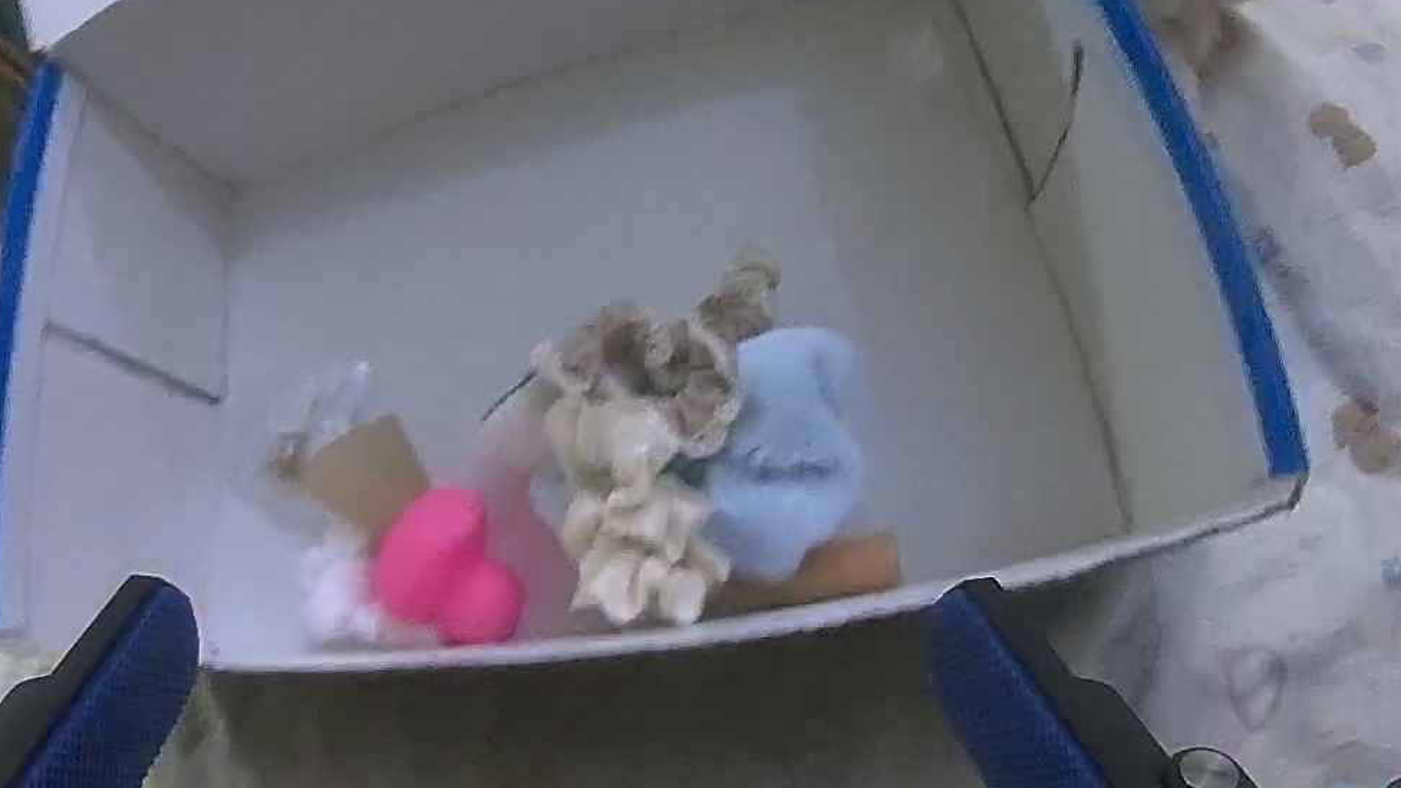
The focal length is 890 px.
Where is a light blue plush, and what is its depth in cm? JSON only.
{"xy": [787, 478], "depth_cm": 21.3}
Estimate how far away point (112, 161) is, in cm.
32.0
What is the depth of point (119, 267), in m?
0.315
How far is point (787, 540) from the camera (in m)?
0.208
